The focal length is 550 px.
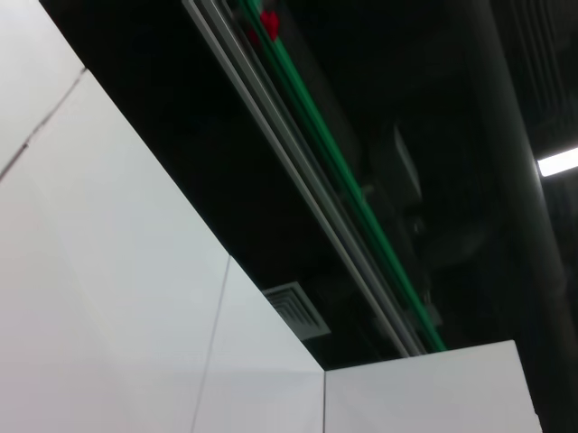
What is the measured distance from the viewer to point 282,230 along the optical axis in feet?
8.86

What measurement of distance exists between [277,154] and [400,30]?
0.69m

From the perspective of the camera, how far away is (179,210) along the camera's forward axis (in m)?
0.86

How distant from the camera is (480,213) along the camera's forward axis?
277.6 centimetres

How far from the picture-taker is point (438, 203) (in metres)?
2.74

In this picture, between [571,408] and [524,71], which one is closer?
[524,71]

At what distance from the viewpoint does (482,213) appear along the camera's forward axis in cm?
277.6

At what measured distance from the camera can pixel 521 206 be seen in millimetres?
2727

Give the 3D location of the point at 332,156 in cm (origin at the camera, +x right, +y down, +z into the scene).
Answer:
(21.4, -27.2, 236.3)

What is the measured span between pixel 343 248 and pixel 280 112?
76.1cm

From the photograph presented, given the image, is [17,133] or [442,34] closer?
[17,133]

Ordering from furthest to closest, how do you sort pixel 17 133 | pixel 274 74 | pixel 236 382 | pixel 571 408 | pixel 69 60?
1. pixel 571 408
2. pixel 274 74
3. pixel 236 382
4. pixel 69 60
5. pixel 17 133

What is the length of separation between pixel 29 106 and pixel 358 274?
2.19 metres

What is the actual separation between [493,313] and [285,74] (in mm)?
2023

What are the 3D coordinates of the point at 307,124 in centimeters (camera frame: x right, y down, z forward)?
(10.0, -39.4, 225.8)

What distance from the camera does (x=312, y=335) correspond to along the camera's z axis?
3.29 metres

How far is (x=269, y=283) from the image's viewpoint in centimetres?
297.8

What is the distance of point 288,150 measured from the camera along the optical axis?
2.28m

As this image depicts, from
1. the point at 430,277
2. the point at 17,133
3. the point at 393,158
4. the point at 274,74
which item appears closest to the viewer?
the point at 17,133

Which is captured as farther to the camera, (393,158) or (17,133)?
(393,158)

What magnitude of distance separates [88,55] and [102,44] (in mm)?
81

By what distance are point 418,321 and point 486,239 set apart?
57.6 cm

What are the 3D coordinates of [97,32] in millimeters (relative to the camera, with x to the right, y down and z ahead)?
(-680, -691, 2040)
